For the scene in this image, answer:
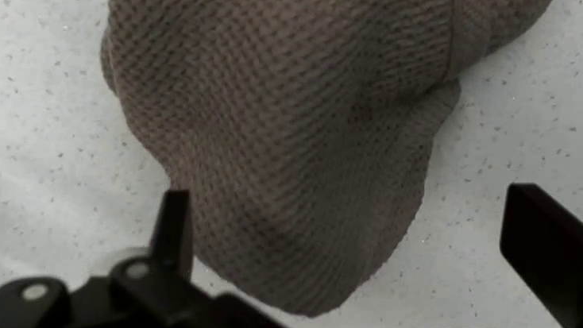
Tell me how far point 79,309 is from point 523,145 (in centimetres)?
25.9

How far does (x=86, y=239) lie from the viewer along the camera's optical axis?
0.319m

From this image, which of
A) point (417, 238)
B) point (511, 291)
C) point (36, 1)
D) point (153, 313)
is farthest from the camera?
point (511, 291)

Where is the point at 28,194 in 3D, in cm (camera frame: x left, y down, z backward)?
(14.2, 1.7, -30.3)

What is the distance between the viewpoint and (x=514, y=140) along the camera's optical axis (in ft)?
1.013

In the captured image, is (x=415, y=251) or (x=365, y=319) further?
(x=365, y=319)

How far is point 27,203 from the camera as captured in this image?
12.00 inches

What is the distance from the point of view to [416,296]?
0.356 m

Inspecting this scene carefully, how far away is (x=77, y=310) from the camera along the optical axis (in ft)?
0.357

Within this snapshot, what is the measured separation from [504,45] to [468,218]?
99mm

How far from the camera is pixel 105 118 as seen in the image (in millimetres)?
284

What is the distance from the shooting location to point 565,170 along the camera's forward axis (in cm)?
32.0

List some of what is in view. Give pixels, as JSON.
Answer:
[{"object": "towel", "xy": [281, 63]}]

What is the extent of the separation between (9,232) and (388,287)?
8.66 inches

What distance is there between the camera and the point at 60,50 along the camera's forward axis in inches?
10.45

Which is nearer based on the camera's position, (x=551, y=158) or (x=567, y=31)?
(x=567, y=31)

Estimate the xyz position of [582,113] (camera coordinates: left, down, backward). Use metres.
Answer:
(-0.145, -0.025, -0.304)

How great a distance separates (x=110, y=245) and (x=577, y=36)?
26.2 centimetres
